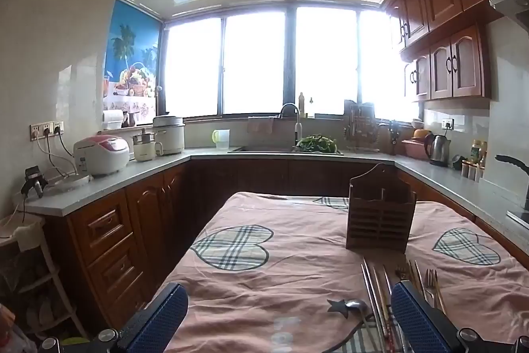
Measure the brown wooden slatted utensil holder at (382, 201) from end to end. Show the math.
Actual size ≈ 18.7 cm
Edge pixels: (378, 248), (385, 164)
Size in the image = sqrt((385 - 378)^2 + (248 - 164)^2) = 84 px
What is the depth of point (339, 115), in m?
2.084
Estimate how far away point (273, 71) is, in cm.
206.6
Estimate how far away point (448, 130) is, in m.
1.599
